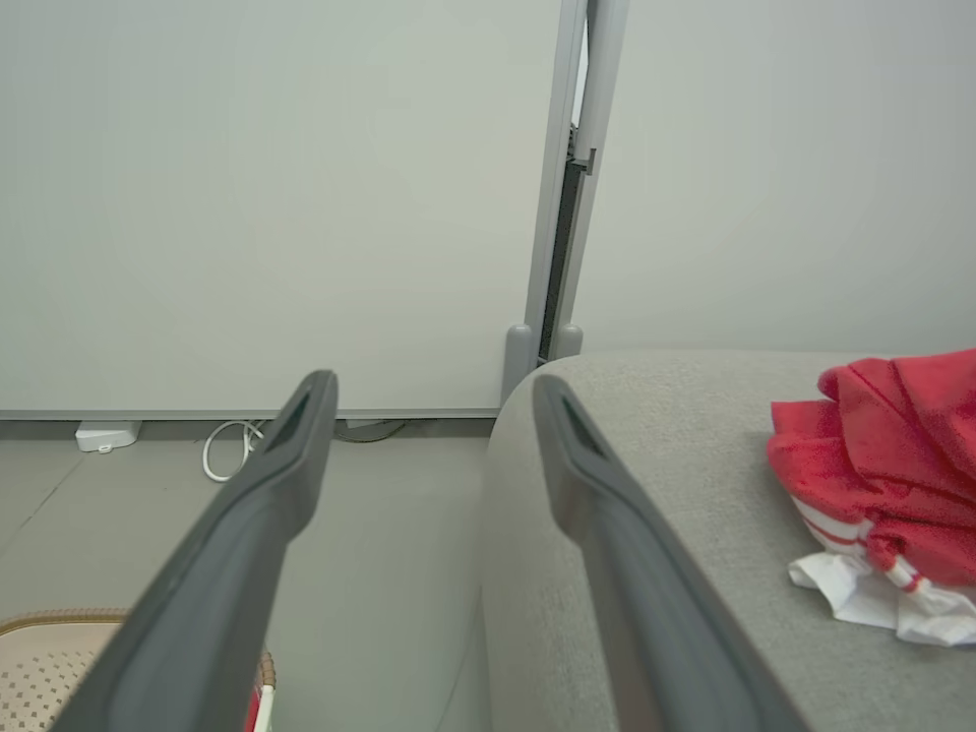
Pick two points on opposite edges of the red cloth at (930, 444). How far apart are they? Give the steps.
Physical size ≈ 9.8 cm
Opposite edges: (930, 357), (930, 578)
Apparent size = 578 - 357 = 221 px
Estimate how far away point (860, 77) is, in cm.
60.1
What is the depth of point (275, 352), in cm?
78.4
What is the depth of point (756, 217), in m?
0.70
